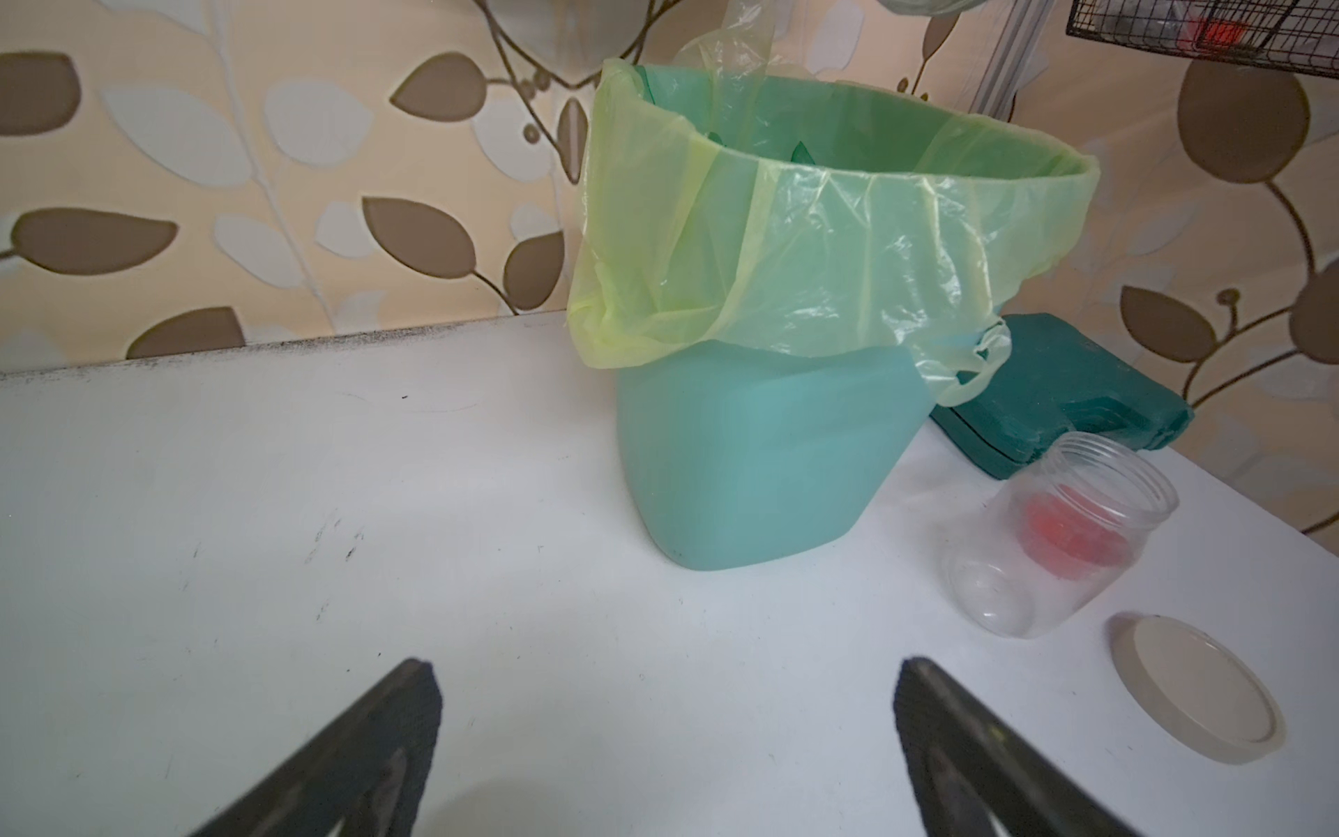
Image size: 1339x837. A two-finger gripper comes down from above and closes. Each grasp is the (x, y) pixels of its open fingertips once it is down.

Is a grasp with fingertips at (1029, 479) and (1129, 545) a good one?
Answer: No

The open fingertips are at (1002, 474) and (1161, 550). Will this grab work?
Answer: Yes

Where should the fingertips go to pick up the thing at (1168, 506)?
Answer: [[1007, 460], [1161, 568]]

